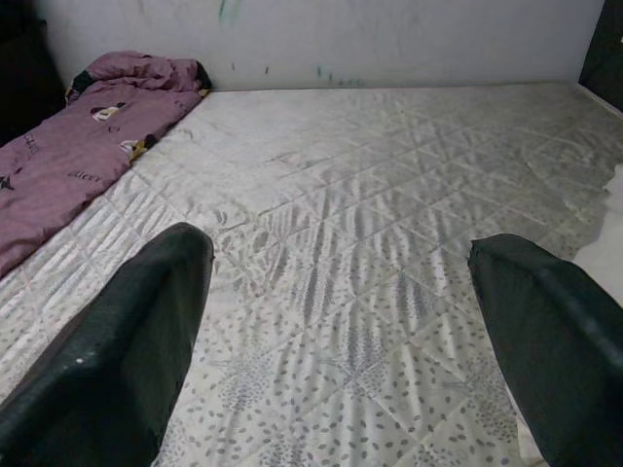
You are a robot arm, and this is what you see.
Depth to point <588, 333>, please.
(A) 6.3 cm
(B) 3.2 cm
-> (A) 6.3 cm
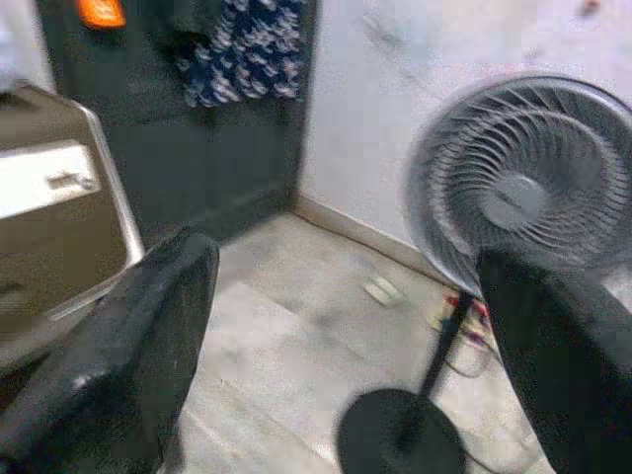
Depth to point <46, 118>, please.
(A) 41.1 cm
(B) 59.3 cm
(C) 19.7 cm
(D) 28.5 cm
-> (A) 41.1 cm
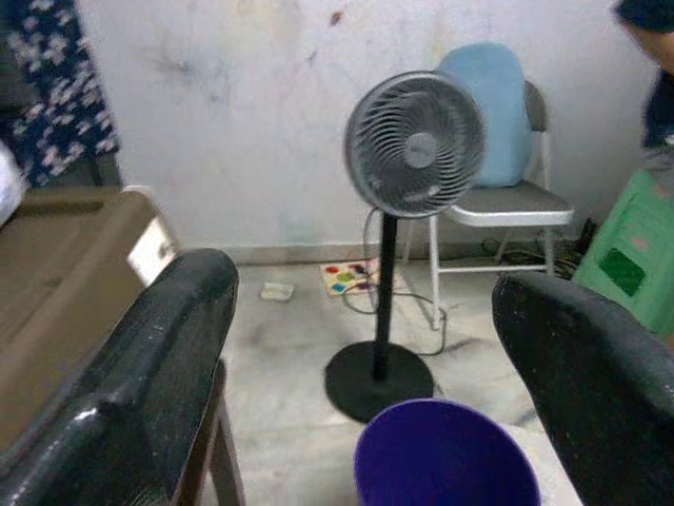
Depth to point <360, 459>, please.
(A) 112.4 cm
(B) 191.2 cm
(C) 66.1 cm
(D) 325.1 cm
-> (C) 66.1 cm
